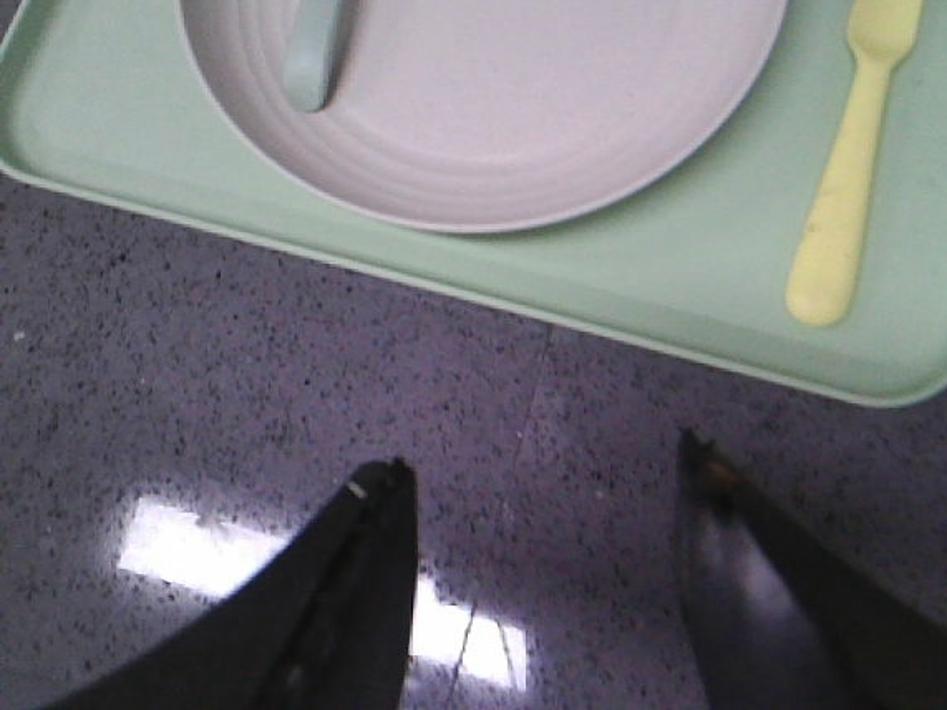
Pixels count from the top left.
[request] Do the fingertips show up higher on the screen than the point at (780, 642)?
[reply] yes
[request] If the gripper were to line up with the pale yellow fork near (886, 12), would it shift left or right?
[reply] right
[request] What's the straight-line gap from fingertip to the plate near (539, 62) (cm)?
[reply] 23.8 cm
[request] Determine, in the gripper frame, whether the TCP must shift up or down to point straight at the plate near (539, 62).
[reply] up
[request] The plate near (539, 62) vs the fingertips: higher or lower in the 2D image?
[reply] higher
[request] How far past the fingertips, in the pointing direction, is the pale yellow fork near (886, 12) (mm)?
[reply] 237 mm
